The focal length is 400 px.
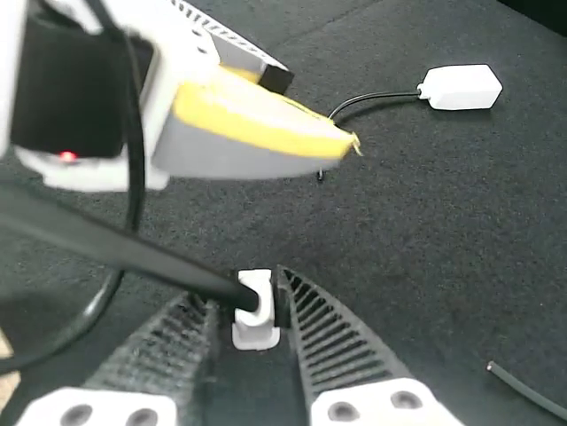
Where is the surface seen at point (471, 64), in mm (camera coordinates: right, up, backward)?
(146, 108, -306)

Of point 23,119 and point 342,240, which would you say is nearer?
point 23,119

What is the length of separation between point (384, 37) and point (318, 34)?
5.2 centimetres

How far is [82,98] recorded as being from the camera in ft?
0.259

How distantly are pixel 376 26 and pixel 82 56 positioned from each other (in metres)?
0.296

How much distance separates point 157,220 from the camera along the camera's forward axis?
0.217 metres

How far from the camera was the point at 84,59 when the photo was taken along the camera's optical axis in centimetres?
7.5

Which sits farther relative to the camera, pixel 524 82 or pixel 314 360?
pixel 524 82

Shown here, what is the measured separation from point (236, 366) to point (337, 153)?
11.8 cm

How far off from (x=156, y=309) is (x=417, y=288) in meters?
0.133

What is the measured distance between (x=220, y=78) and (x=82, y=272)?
0.484ft

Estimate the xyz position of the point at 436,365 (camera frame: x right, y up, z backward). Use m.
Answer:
(0.074, -0.073, -0.188)

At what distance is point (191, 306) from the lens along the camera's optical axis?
10.1 centimetres

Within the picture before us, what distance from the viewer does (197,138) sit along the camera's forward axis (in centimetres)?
9.2

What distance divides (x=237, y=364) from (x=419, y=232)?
0.394 feet

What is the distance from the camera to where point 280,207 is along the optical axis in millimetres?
227

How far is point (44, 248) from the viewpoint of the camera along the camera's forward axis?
0.674 feet

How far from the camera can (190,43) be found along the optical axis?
8.8cm

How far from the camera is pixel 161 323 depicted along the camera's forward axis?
9.5 centimetres

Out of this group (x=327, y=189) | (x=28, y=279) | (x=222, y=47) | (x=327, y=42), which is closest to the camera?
(x=222, y=47)

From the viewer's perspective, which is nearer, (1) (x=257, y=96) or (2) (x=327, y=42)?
(1) (x=257, y=96)

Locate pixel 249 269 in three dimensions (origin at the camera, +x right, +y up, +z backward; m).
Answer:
(-0.015, -0.032, -0.209)

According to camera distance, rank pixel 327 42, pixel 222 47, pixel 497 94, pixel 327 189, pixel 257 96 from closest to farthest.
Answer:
pixel 257 96 < pixel 222 47 < pixel 327 189 < pixel 497 94 < pixel 327 42
